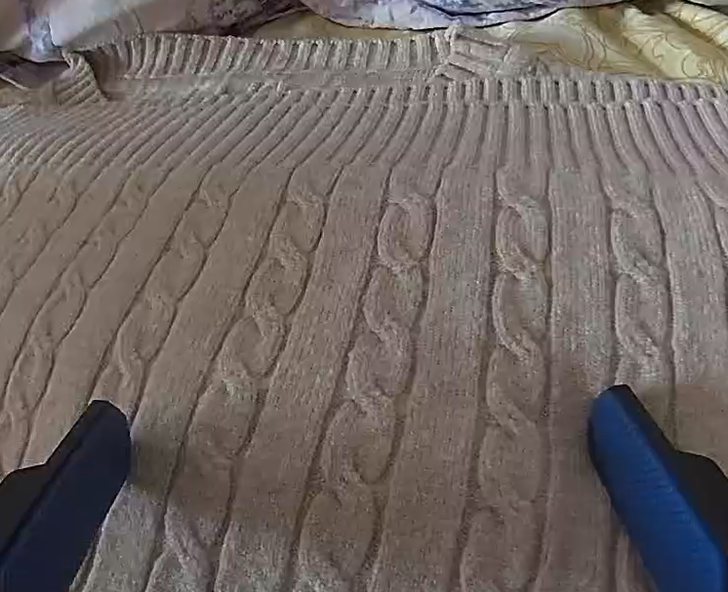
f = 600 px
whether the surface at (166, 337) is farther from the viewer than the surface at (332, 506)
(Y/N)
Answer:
Y.
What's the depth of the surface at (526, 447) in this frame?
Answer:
4.5 inches.
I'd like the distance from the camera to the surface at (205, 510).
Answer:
4.4 inches.
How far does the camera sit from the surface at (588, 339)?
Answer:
5.0 inches.
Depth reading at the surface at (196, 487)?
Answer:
4.5 inches.
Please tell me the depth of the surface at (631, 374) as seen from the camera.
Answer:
4.7 inches.
